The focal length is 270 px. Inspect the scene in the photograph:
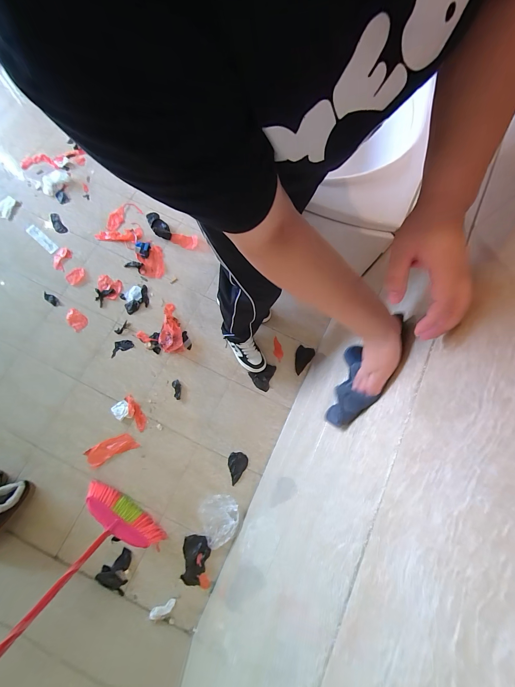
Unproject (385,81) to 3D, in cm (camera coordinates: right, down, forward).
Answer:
(10.6, -21.5, 21.8)

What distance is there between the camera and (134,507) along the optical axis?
1.128 m

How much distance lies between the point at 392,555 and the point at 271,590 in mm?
360

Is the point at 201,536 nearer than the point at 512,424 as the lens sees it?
No

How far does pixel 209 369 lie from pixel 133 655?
1.269 metres

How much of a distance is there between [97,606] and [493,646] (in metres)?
1.568

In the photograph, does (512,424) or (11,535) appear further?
(11,535)

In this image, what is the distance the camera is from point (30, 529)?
3.854 feet

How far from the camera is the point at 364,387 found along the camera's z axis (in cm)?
43.1

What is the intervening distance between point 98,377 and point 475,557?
1.305 m

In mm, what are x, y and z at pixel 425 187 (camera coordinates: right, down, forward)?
(191, -178, 302)

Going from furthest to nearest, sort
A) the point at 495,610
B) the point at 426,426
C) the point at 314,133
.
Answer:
1. the point at 426,426
2. the point at 314,133
3. the point at 495,610

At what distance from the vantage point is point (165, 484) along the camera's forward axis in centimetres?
112.9

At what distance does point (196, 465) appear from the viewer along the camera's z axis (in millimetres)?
1132

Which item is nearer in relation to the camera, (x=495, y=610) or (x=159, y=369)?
(x=495, y=610)

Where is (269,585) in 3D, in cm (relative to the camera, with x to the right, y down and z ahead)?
(2.4, 46.0, 50.5)

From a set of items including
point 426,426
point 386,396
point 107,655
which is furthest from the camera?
point 107,655

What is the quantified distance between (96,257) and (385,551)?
155.5cm

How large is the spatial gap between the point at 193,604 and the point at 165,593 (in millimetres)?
127

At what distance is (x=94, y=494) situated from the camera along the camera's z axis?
1.116 metres

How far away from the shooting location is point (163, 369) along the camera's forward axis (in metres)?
1.198

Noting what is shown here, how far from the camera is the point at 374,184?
770mm

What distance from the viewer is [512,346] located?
0.228 meters
